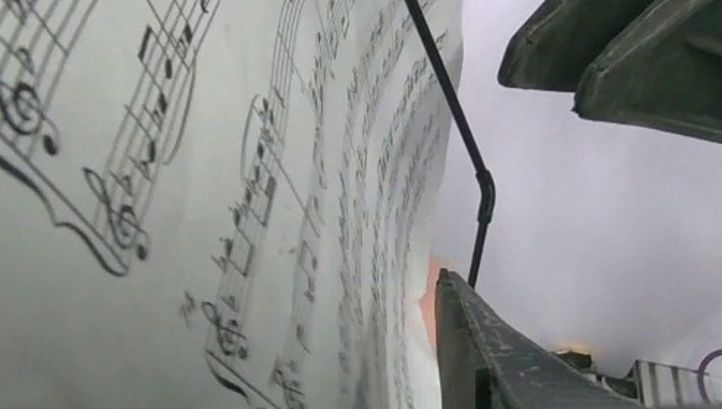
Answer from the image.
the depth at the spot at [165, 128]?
I'd say 8.3cm.
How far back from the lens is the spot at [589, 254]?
Roughly 74.1cm from the viewpoint.
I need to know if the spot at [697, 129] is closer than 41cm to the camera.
Yes.
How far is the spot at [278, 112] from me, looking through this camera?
11.3cm or so.
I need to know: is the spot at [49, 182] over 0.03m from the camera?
Yes.
